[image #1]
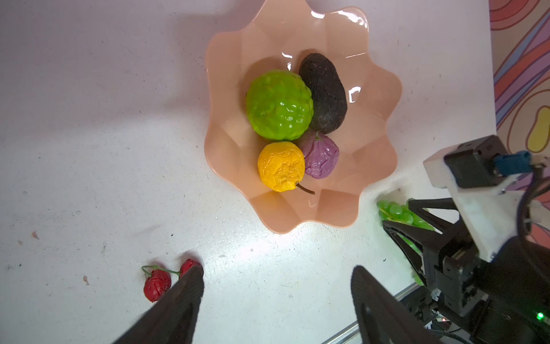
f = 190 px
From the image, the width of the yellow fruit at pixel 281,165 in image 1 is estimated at 5.1 cm.
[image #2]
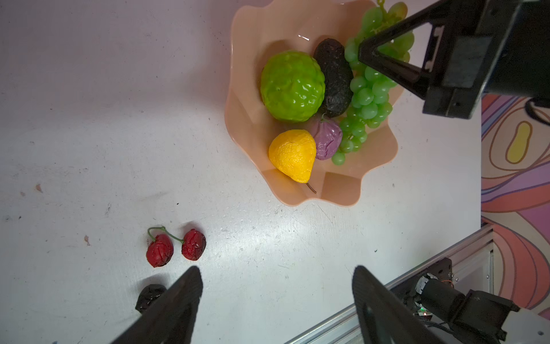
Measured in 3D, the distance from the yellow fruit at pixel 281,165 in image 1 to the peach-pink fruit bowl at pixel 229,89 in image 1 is 9.5 cm.
